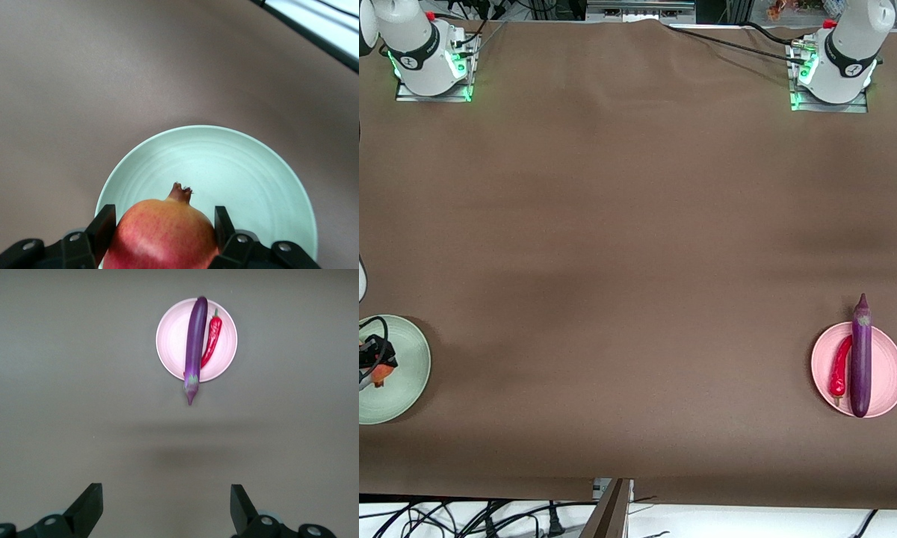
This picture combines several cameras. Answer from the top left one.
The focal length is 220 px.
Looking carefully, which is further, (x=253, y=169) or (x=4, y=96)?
(x=4, y=96)

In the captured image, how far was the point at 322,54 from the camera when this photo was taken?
0.235 meters

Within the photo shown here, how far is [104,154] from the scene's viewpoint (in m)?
0.251

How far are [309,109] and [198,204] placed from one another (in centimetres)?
16.1

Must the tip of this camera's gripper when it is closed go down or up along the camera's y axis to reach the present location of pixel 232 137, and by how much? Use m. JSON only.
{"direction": "up", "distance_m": 0.057}

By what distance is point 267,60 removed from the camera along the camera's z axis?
240mm

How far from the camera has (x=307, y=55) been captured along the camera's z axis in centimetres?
23.7

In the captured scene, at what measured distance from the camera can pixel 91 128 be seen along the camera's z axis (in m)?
0.253

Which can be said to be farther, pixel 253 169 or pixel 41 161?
pixel 41 161

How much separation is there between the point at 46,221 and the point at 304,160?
0.304 m

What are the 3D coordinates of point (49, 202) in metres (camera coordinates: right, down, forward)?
(-0.155, 0.080, 0.255)

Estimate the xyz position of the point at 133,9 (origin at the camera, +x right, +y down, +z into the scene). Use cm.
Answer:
(-5.6, -14.7, 25.2)

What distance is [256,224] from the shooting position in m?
0.235

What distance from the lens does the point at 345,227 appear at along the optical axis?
0.756 ft

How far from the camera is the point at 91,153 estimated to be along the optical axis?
25.2 centimetres

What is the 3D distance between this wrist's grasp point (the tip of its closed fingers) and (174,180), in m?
0.078

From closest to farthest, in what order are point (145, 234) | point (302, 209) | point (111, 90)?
point (145, 234)
point (302, 209)
point (111, 90)

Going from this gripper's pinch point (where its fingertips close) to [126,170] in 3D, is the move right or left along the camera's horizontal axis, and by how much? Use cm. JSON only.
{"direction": "left", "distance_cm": 4.8}

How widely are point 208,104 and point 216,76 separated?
0.110 feet

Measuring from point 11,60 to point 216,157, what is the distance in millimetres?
273

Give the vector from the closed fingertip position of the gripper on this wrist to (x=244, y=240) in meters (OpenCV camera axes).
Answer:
(0.043, -0.007, -0.056)

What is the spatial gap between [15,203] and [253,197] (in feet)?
0.915

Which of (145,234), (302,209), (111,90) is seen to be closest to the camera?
(145,234)

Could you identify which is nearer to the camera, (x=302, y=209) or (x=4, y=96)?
(x=302, y=209)

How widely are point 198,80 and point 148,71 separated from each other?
2.30 inches

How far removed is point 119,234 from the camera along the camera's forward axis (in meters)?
0.130

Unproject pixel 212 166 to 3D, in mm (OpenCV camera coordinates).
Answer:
(35, 35, 239)
